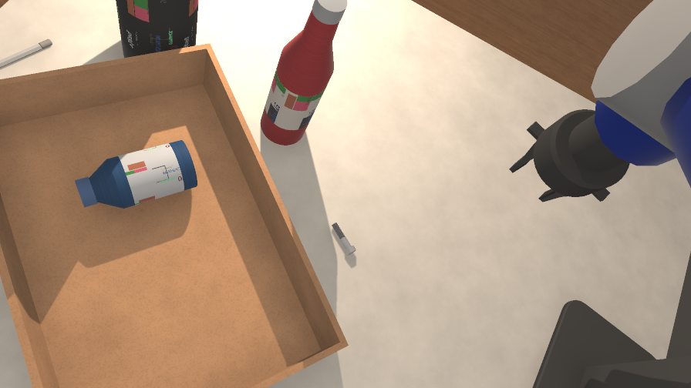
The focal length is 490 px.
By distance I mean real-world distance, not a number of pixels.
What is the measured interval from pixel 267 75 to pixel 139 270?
1.022 feet

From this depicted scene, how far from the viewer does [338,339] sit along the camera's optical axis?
491 millimetres

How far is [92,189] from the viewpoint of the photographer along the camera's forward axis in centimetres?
50.1

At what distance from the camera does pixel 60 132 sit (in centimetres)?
55.4

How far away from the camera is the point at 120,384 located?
0.477m

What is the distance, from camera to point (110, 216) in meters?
0.535

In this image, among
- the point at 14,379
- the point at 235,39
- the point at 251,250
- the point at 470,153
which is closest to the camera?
the point at 14,379

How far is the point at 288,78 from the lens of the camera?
0.523 meters

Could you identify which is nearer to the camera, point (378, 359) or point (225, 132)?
point (378, 359)

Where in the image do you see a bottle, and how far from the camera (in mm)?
[139, 176], 508 mm

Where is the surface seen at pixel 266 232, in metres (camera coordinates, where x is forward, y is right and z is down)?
(0.584, -0.095, 0.046)

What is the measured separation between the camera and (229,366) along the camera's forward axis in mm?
514

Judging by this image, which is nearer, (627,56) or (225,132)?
(627,56)

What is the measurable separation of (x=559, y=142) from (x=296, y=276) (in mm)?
303

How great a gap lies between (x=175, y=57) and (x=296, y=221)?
23.9cm

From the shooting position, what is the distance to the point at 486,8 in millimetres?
2091

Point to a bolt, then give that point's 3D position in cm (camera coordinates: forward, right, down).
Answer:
(343, 239), at (60.5, -0.2, 5.7)

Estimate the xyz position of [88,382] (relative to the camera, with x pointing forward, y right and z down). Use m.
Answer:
(0.469, -0.248, 0.182)

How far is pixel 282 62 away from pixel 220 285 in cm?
25.5
